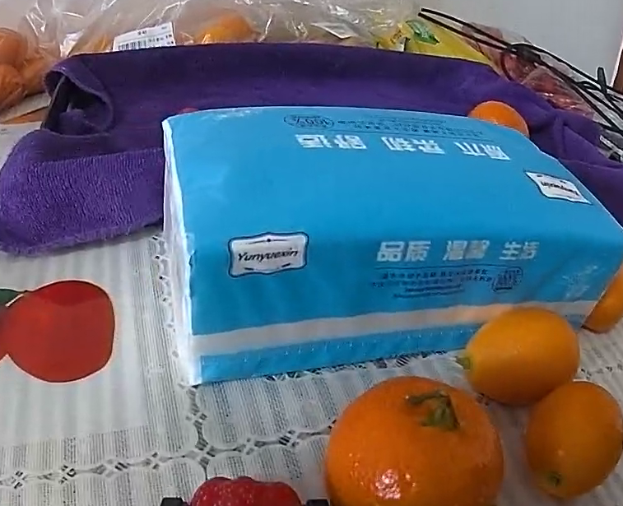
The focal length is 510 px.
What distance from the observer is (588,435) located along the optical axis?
12.3 centimetres

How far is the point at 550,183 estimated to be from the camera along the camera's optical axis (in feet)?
0.56

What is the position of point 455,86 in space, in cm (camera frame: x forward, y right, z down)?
(41.4, 12.5, -14.9)

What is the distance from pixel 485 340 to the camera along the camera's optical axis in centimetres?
15.4

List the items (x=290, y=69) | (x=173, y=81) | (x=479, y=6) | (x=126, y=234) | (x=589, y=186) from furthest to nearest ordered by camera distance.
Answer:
(x=479, y=6) > (x=290, y=69) > (x=173, y=81) > (x=589, y=186) > (x=126, y=234)

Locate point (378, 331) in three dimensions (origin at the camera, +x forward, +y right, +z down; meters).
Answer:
(0.155, 0.021, 0.024)

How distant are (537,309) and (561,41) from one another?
1.998 ft

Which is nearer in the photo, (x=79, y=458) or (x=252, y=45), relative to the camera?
(x=79, y=458)

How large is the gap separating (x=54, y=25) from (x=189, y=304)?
35.7 centimetres

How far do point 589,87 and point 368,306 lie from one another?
0.49 metres

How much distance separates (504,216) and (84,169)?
0.15 meters

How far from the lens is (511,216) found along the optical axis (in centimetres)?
14.6

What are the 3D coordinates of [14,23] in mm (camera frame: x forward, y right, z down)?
(354, -239, -218)

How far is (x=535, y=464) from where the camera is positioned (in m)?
0.13

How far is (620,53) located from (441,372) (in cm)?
73.0

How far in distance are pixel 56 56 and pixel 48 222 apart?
25.5 centimetres

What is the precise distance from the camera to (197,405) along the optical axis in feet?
0.47

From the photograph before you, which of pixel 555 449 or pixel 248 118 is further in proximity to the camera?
pixel 248 118

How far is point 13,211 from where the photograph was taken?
0.19m

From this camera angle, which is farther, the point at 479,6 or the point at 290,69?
the point at 479,6

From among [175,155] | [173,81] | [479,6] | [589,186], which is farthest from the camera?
[479,6]

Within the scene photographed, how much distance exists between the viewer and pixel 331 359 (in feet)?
0.52

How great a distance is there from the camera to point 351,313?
0.476 ft
